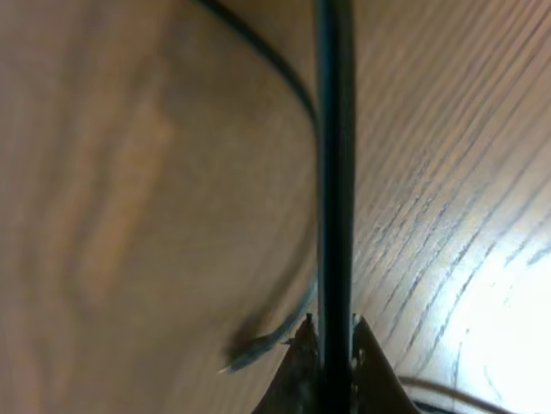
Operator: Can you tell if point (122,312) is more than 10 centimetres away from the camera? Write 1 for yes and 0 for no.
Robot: 1
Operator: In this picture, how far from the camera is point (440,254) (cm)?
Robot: Point (440,254) sits about 16.0 centimetres away.
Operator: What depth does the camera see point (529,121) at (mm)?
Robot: That's 137 millimetres.
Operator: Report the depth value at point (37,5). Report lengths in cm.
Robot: Close to 16.9 centimetres.
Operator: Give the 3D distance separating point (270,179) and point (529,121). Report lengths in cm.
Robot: Approximately 9.8 centimetres.
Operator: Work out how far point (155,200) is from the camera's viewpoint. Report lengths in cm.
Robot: Point (155,200) sits about 18.2 centimetres away.
